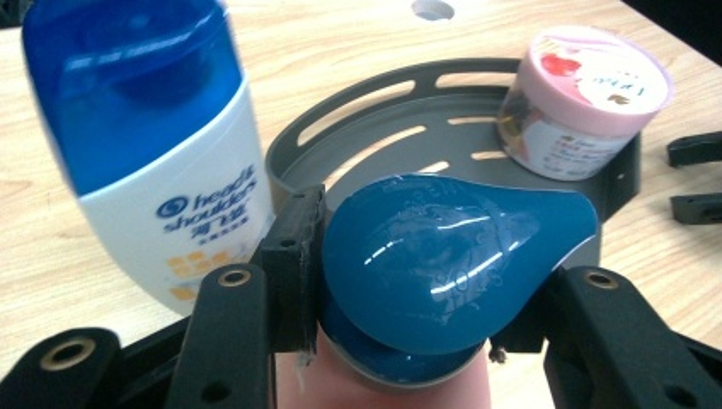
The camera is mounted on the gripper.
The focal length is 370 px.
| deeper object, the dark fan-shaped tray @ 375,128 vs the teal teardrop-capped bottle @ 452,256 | the dark fan-shaped tray |
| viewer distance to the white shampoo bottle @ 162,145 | 93 millimetres |
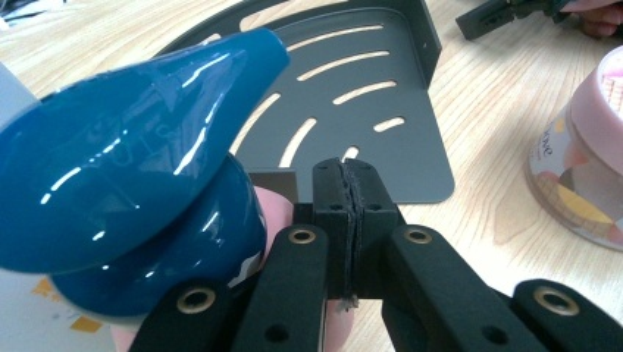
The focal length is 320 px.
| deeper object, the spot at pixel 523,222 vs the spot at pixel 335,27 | the spot at pixel 335,27 |
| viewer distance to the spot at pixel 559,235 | 187 millimetres |
